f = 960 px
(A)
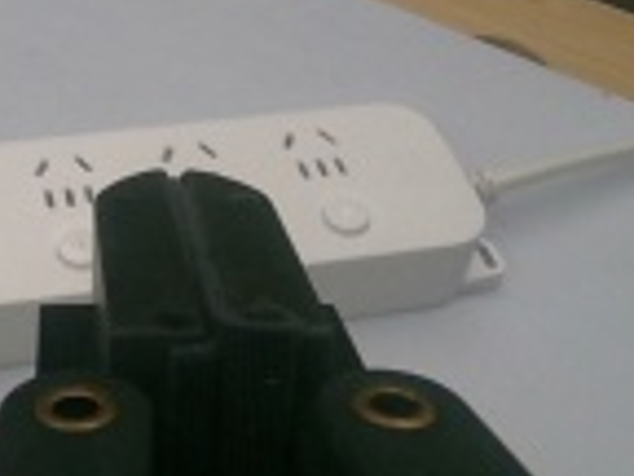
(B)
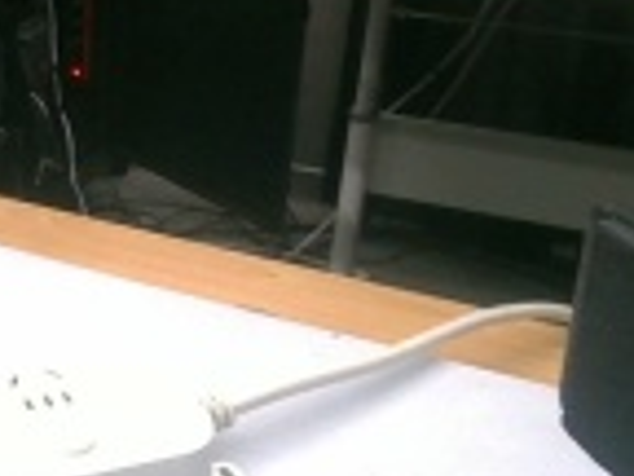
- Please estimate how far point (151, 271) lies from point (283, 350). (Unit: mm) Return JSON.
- {"result_mm": 120}
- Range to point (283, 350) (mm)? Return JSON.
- {"result_mm": 412}
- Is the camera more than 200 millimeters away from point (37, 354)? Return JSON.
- {"result": true}
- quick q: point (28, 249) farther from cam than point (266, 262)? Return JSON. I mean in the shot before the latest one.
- {"result": true}
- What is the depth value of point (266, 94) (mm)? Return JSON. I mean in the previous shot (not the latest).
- {"result_mm": 395}
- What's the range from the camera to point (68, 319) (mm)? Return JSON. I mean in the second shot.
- {"result_mm": 407}
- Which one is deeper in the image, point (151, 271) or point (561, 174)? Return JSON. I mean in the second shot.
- {"result": "point (561, 174)"}
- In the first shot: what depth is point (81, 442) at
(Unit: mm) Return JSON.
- {"result_mm": 67}
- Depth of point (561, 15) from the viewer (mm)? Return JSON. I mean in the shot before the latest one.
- {"result_mm": 508}
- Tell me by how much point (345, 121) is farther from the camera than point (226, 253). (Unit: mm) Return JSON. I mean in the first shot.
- {"result_mm": 255}
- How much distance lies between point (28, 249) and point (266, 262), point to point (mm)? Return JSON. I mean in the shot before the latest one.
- {"result_mm": 204}
